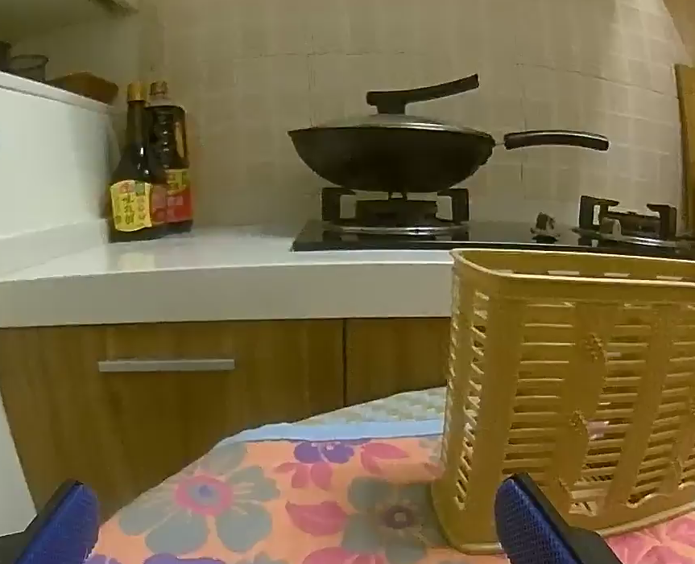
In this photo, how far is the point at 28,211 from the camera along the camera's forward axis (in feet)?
1.796

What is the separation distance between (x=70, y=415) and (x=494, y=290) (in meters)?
0.475

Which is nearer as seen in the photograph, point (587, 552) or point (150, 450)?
point (587, 552)

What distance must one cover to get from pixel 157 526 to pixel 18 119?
553mm

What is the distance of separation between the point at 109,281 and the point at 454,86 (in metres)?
0.564

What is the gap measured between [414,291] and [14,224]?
1.590 feet

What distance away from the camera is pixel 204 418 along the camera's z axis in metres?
0.474

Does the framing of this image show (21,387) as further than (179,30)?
No

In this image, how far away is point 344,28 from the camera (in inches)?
37.86

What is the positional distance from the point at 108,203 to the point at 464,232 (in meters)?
0.597

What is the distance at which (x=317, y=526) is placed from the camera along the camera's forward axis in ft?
0.809

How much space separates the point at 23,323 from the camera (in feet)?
1.435

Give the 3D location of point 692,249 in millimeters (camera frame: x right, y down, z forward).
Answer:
(560, -71, 661)

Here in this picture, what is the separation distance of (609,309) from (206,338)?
361 millimetres

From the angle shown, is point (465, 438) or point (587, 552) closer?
point (587, 552)

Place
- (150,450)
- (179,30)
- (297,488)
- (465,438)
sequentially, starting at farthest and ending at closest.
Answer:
(179,30)
(150,450)
(297,488)
(465,438)

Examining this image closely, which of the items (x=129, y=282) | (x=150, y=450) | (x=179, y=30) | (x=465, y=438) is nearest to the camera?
(x=465, y=438)

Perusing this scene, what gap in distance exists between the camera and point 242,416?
474 millimetres

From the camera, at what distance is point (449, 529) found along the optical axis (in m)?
0.237

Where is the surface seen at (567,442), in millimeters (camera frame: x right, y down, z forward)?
(108, 74, 214)

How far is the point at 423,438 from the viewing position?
344 mm

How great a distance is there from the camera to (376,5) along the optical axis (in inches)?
37.56

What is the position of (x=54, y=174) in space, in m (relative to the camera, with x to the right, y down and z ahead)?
(-0.417, -0.170, 0.616)
